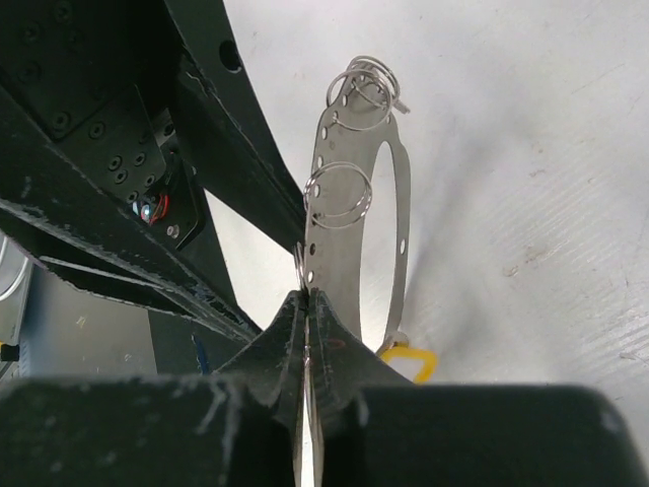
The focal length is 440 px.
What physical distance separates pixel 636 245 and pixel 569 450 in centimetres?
19.9

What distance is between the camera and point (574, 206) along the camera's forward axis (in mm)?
209

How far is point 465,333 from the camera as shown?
0.751 ft

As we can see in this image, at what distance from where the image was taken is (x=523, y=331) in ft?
0.693

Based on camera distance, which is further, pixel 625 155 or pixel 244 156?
pixel 625 155

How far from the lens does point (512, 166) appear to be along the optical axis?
232 mm

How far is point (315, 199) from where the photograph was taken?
150 mm

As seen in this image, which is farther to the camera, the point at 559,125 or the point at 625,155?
the point at 559,125

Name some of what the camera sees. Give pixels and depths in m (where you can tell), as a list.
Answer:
- keyring [357,218]
- yellow tag [410,359]: 0.243 m

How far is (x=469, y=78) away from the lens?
261 millimetres

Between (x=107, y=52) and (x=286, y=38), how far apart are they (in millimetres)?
288

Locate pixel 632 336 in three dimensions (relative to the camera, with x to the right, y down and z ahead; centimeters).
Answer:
(12.8, 3.9, 18.4)

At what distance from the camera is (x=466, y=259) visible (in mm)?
237

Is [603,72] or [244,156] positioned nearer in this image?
[244,156]

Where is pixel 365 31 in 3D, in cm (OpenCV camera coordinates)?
(3.0, -15.7, 32.6)

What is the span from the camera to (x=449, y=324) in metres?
0.235

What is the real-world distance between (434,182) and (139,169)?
16.6 centimetres

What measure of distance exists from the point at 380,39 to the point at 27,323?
0.681m
